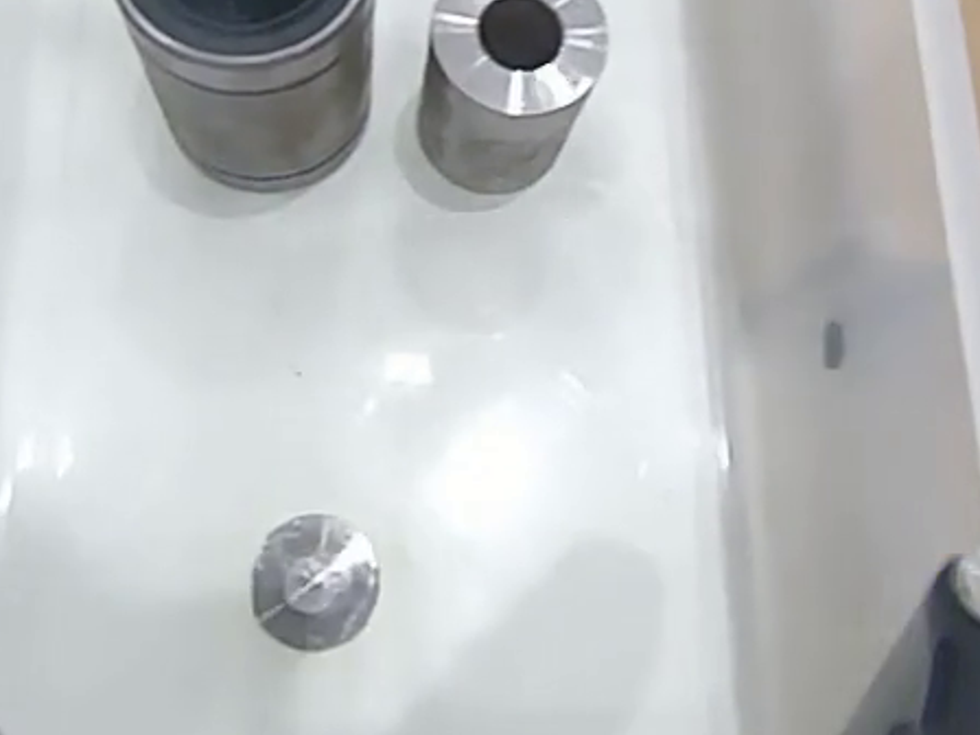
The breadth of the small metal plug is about two centimetres.
